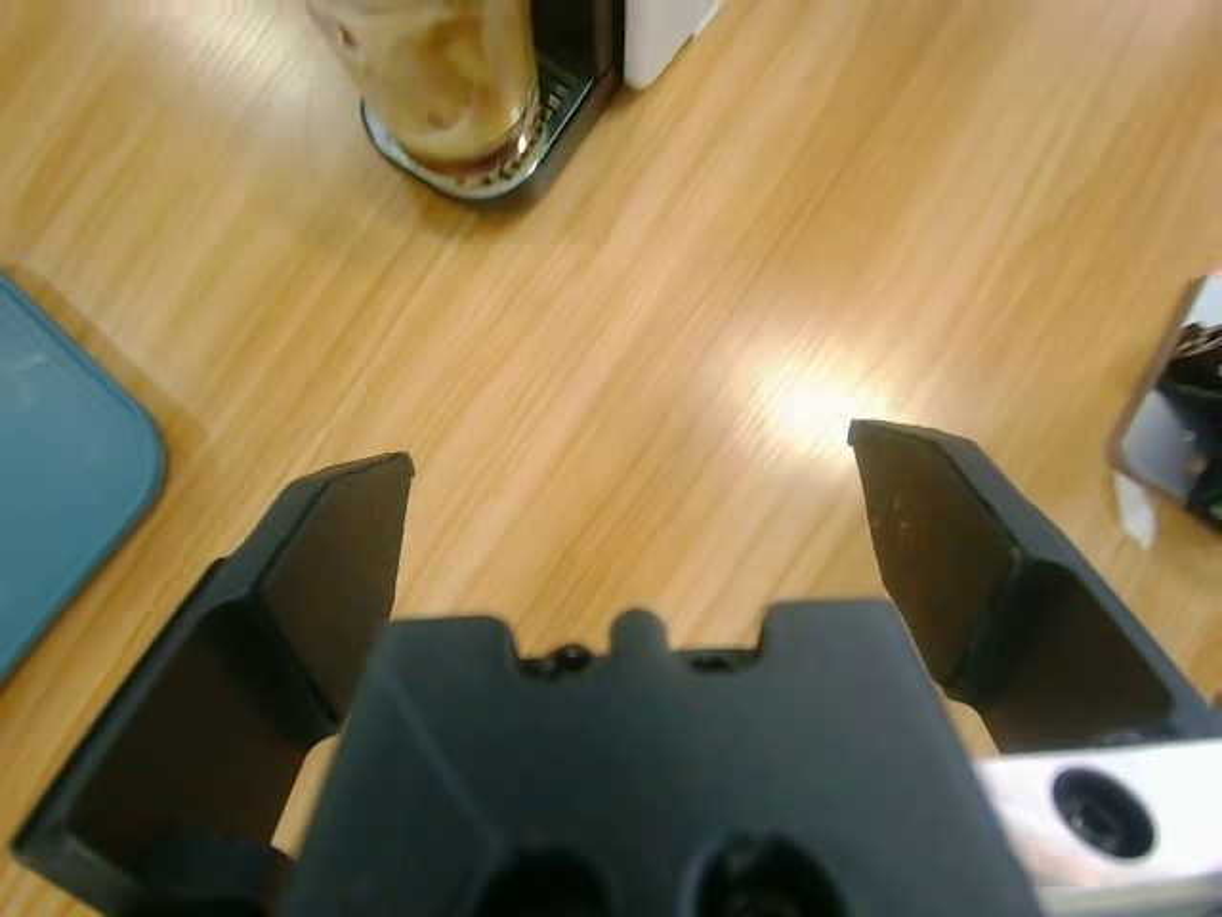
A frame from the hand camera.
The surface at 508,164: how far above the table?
Measured up from the table, the surface at 508,164 is at 2.8 centimeters.

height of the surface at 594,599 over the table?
Measured up from the table, the surface at 594,599 is at 0.0 centimeters.

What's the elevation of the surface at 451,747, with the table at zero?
The surface at 451,747 is 20.8 centimeters above the table.

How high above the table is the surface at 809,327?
Measured up from the table, the surface at 809,327 is at 0.0 centimeters.

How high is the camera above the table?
The camera is 25.6 centimeters above the table.

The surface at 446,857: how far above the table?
The surface at 446,857 is 21.4 centimeters above the table.

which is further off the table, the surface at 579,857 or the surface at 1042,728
The one that's higher is the surface at 579,857.

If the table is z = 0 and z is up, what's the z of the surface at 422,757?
The surface at 422,757 is 20.8 centimeters above the table.

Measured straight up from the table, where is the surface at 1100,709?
Measured up from the table, the surface at 1100,709 is at 19.1 centimeters.

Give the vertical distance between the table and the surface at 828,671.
Relative to the table, the height of the surface at 828,671 is 20.5 centimeters.

